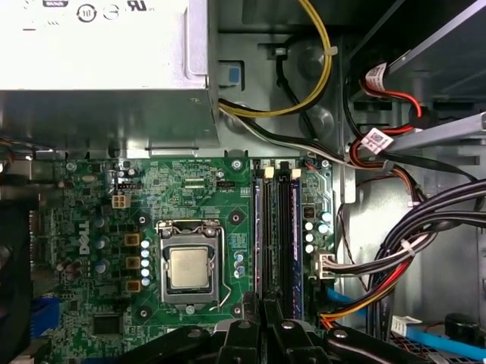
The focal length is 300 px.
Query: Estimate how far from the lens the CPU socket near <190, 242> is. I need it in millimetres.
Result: About 238 millimetres from the camera.
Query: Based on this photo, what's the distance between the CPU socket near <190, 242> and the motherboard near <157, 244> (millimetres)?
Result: About 27 millimetres apart.
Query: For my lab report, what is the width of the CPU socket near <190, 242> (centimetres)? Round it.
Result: 4 centimetres or so.
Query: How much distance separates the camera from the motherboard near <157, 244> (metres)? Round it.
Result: It's roughly 0.24 metres from the lens.
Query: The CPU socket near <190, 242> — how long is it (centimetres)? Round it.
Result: About 7 centimetres, I think.
